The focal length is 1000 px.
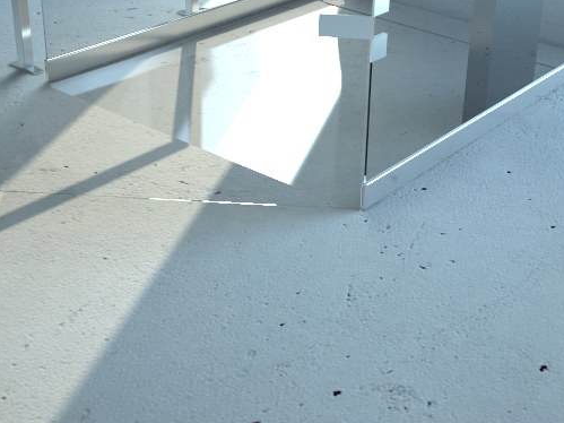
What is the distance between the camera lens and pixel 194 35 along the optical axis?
75.4 inches

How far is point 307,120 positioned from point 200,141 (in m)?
0.22

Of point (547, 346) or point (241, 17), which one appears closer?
point (547, 346)

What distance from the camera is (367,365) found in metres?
1.63

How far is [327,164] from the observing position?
6.64 ft

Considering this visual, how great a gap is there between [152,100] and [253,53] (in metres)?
0.23

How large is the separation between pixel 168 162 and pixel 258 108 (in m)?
0.22

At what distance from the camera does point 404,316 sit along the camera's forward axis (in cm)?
175

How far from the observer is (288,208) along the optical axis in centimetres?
207

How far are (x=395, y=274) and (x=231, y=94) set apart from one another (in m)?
0.47

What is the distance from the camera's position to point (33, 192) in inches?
83.6

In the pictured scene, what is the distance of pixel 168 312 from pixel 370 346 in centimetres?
35

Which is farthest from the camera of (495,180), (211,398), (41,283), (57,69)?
(495,180)

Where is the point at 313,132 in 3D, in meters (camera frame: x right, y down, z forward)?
(0.06, -0.16, 1.99)

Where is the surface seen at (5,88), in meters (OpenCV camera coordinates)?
(-0.54, -0.24, 2.01)

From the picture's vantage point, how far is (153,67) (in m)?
1.96

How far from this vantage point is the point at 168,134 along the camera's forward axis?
2025 mm

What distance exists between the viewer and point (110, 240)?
1964 millimetres

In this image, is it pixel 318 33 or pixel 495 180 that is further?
pixel 495 180

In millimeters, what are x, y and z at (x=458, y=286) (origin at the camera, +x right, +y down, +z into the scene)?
(321, 138, 1825)

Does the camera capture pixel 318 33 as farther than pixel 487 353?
Yes

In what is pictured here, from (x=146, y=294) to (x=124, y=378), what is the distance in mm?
225

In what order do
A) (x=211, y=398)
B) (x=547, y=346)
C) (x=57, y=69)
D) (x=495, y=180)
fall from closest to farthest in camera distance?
(x=211, y=398) → (x=547, y=346) → (x=57, y=69) → (x=495, y=180)
